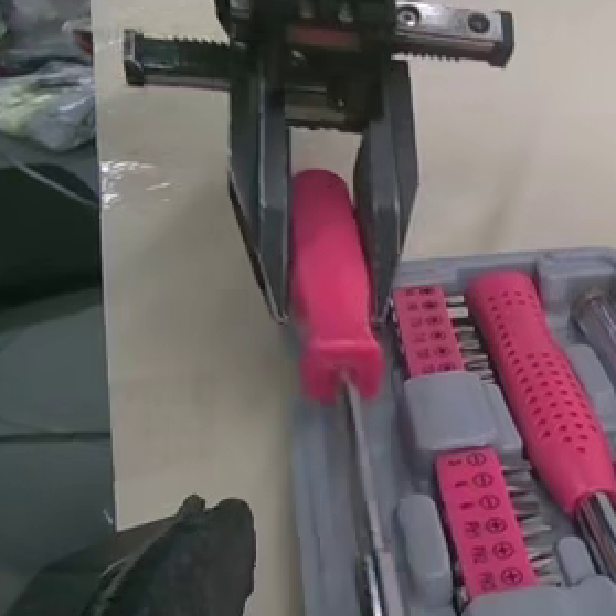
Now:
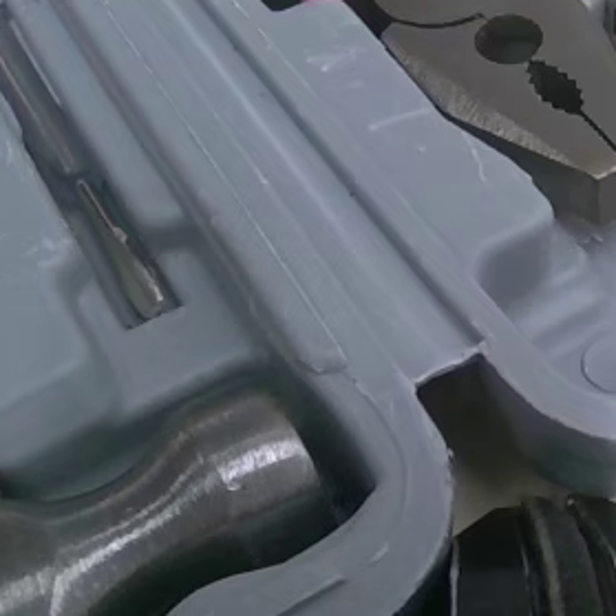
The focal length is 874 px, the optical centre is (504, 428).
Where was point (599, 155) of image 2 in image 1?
out of view
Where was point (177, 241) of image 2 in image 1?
out of view
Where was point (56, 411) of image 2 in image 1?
out of view
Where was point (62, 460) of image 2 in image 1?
out of view
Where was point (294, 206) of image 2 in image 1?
out of view
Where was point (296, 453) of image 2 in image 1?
out of view
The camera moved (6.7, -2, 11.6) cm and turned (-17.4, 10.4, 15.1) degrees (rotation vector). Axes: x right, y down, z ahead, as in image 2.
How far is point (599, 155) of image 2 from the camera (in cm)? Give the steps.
Match in image 1: out of view, so can't triangulate
Estimated depth ≈ 10.9 cm
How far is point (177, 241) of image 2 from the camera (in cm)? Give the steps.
Match in image 1: out of view, so can't triangulate
Estimated depth ≈ 10.3 cm
